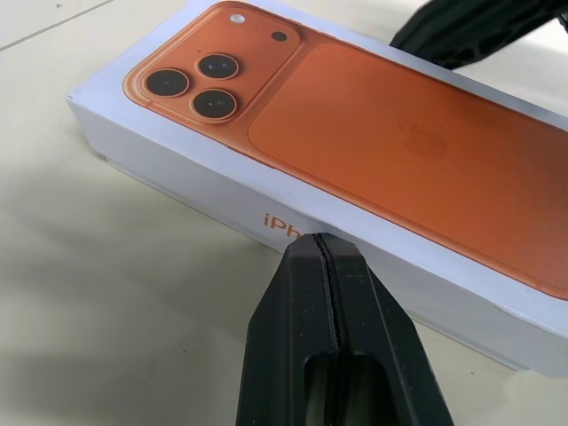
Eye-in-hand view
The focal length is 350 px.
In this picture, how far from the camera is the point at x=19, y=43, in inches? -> 6.8 in or so.
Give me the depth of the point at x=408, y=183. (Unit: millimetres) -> 102 mm.
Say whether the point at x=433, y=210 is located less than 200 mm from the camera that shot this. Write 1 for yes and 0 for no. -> 1
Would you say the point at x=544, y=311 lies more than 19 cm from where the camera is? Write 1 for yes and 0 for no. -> 0
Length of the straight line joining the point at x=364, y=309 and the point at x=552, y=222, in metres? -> Around 0.076 m, point to point.
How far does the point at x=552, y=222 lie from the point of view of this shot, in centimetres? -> Approximately 10.0 cm.
